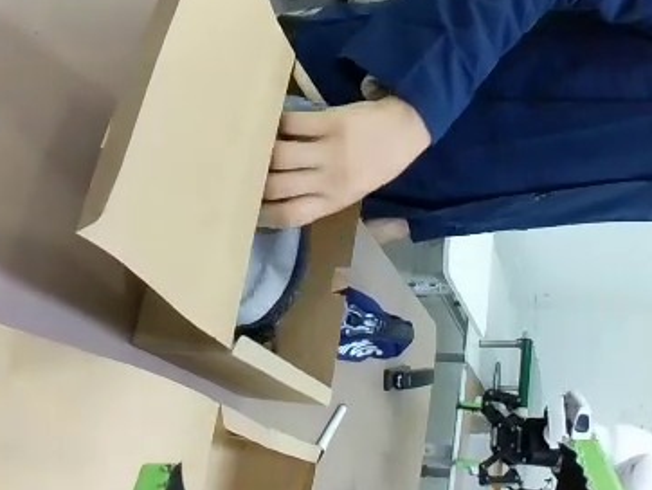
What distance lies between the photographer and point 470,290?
5.877 ft

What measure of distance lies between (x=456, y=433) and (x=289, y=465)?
5.642 ft

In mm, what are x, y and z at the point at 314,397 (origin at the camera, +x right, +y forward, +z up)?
(-10, 526, -125)

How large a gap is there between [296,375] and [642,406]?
302.2cm

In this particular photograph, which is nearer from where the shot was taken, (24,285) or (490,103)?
(24,285)

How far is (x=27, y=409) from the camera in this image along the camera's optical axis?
27.6 cm

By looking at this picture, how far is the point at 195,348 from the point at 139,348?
51 mm

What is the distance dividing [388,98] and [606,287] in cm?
310.4

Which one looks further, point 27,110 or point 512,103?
point 512,103

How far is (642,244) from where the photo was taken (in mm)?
2907

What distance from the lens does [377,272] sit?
95.4 centimetres

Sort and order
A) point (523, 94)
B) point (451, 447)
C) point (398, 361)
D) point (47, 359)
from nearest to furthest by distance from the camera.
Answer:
1. point (47, 359)
2. point (523, 94)
3. point (398, 361)
4. point (451, 447)

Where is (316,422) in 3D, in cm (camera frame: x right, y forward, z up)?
(-1.2, 74.5, -20.7)

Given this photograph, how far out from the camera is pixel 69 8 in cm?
39.2

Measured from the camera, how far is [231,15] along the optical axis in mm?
375

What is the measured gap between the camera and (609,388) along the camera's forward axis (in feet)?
10.063

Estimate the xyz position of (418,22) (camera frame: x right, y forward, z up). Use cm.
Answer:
(7.2, 49.2, 17.6)

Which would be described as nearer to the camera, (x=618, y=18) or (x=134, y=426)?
(x=134, y=426)

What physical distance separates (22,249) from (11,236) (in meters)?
0.011

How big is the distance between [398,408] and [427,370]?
150 mm

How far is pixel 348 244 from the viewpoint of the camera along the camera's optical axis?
0.623 m

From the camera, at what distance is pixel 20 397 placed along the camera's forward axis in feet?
0.900

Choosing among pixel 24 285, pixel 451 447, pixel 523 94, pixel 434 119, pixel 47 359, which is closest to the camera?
pixel 47 359
